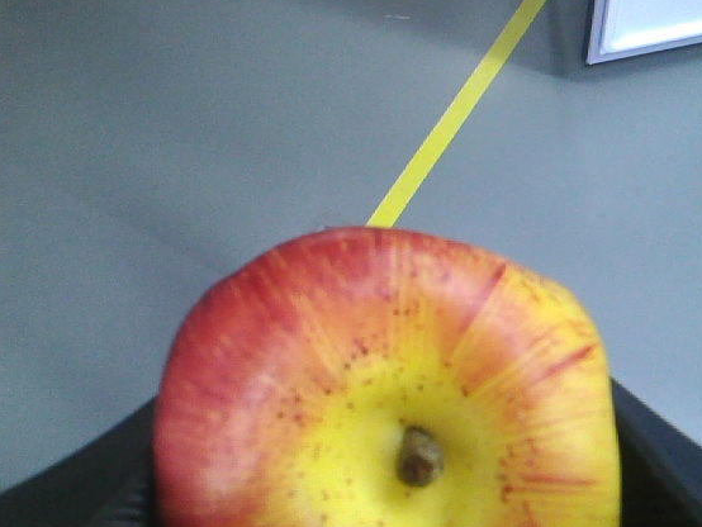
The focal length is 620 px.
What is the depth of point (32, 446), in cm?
118.5
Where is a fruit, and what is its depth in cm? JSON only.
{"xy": [384, 398], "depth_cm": 9.4}
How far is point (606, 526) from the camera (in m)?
0.09
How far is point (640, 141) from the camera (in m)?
1.33
